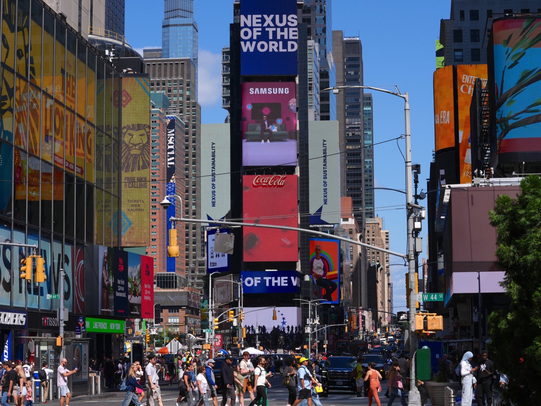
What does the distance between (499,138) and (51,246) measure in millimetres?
34795

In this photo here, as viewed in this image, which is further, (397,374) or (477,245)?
(477,245)

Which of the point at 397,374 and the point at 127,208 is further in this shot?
the point at 127,208

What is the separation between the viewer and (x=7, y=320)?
4591 centimetres

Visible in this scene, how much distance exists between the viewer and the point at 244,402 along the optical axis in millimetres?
34909

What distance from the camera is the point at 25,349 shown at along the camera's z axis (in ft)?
152

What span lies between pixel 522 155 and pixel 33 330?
123ft

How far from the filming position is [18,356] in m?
46.8

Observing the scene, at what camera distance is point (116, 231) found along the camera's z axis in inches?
2570

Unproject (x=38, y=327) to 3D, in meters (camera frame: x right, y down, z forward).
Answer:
(-13.90, 7.48, 49.97)

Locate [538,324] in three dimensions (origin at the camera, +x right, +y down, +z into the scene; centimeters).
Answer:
(626, 284, 1947)

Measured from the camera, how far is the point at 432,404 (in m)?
30.7

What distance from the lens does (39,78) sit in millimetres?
51658

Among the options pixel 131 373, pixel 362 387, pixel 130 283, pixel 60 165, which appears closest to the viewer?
pixel 131 373

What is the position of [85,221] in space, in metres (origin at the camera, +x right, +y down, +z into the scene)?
(-13.11, 1.31, 59.03)

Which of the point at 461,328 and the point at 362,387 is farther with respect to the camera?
the point at 461,328

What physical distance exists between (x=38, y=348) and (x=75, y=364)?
11.3ft

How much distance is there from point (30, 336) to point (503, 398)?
32070mm

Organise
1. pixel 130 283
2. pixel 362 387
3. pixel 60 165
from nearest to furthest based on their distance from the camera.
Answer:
pixel 362 387, pixel 60 165, pixel 130 283

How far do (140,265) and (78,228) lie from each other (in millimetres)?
10001

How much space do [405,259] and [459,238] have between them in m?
30.1

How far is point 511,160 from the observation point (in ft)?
209

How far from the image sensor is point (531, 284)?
2164 cm
